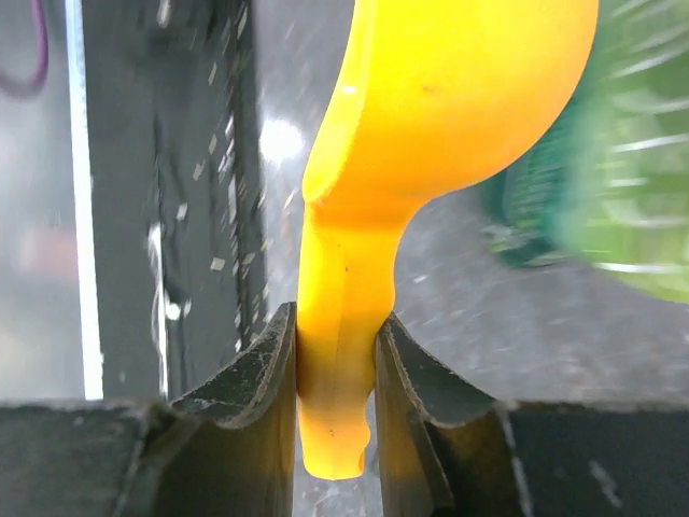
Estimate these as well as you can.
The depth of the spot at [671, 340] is 0.383 m.
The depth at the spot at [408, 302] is 0.380 m.
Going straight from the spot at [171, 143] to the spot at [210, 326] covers 0.150 m.
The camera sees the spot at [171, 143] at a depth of 0.370 m.
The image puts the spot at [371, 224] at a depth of 0.102 m.
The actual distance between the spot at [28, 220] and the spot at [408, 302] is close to 0.314 m.
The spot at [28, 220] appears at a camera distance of 0.370 m.
